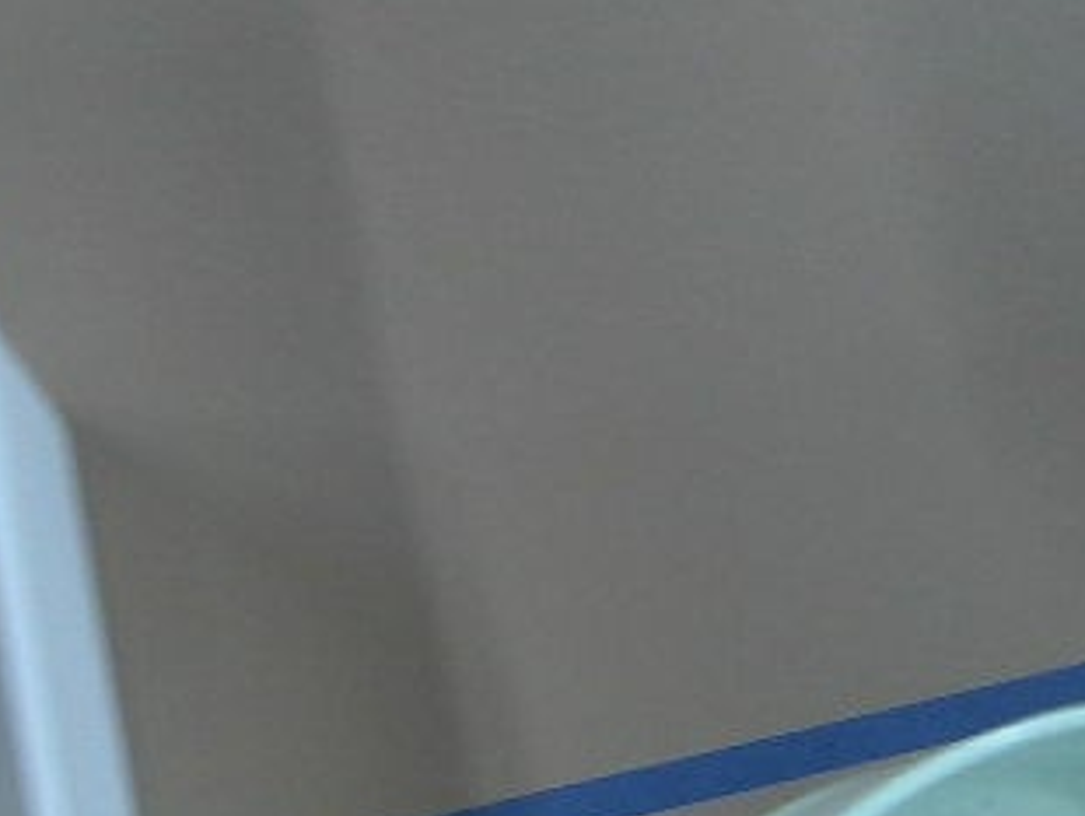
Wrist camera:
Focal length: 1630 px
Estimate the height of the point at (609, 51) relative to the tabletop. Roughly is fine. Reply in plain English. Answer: Measured up from the tabletop, the point at (609, 51) is at 0 centimetres.
